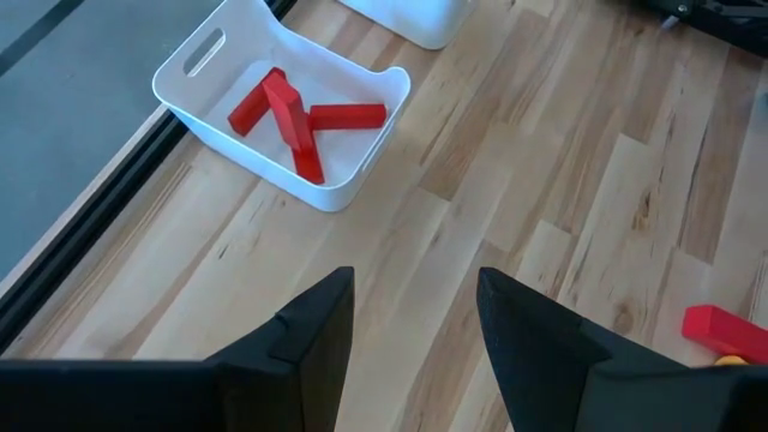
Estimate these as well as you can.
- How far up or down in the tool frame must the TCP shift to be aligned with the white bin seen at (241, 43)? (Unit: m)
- Up: 0.090 metres.
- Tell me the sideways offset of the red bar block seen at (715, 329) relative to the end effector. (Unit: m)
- Right: 0.282 metres.
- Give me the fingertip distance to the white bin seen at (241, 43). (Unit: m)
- About 0.387 metres.
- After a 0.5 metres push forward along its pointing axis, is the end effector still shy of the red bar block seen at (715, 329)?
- Nope.
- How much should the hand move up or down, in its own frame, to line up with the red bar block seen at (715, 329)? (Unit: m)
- Down: 0.153 metres.
